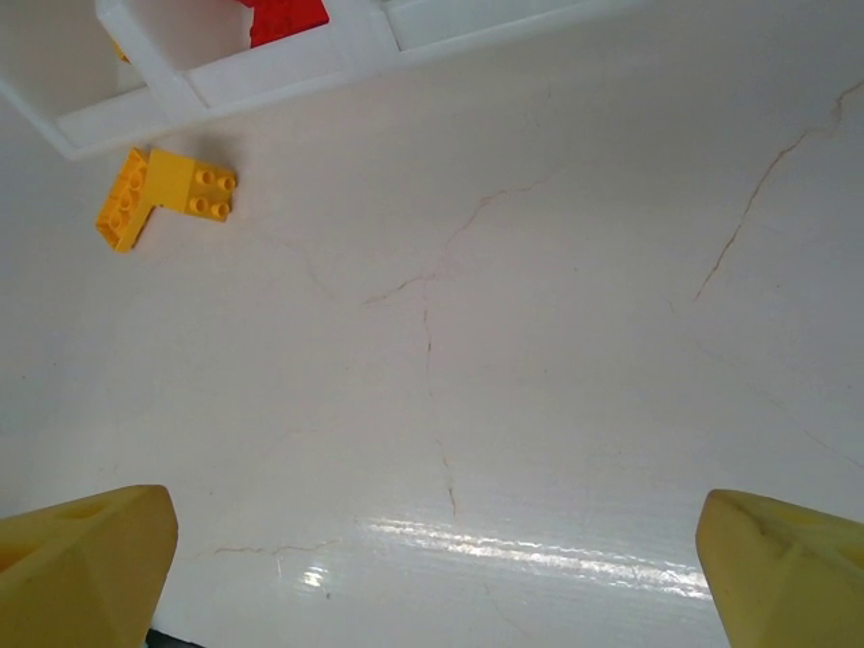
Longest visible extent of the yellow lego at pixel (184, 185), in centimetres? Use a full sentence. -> The estimate for the length of the yellow lego at pixel (184, 185) is 4.8 cm.
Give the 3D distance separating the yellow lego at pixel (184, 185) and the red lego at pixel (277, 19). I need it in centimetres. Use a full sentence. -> Measured in 3D, the distance from the yellow lego at pixel (184, 185) to the red lego at pixel (277, 19) is 10.4 cm.
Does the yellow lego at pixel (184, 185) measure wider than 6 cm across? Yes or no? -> no
